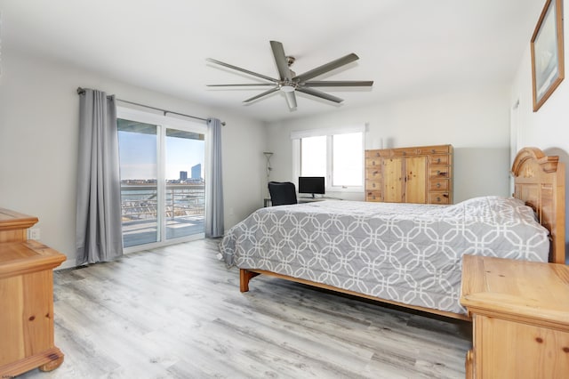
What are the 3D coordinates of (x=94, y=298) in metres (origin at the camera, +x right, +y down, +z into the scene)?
(-1.63, 0.94, 2.41)

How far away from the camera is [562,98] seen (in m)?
1.58

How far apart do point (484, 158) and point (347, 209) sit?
9.00ft

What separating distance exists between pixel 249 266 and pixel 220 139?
3.15m

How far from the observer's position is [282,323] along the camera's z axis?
6.53 ft

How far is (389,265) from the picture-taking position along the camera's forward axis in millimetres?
1896

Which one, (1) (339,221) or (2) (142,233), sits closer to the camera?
(1) (339,221)

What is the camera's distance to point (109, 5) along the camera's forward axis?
7.18 ft

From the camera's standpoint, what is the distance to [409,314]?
2.12m

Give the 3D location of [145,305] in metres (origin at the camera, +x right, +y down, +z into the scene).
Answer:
(-1.13, 0.94, 2.28)

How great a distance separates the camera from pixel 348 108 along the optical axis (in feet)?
16.8

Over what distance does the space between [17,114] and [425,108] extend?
529cm

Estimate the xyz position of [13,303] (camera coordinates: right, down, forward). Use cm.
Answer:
(-134, 56, 138)

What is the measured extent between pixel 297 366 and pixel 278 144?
197 inches

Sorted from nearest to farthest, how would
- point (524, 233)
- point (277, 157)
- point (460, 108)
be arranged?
point (524, 233) → point (460, 108) → point (277, 157)

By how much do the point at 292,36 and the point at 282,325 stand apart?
245 centimetres

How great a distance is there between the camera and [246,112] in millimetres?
5426

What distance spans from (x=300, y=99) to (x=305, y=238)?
3.01m

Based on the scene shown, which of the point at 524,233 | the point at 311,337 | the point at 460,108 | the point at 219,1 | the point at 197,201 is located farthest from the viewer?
the point at 197,201

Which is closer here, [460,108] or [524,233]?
[524,233]

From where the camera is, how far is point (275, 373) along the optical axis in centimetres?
146

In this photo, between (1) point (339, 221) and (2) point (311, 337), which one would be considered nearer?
(2) point (311, 337)

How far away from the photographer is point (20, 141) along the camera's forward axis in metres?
3.01
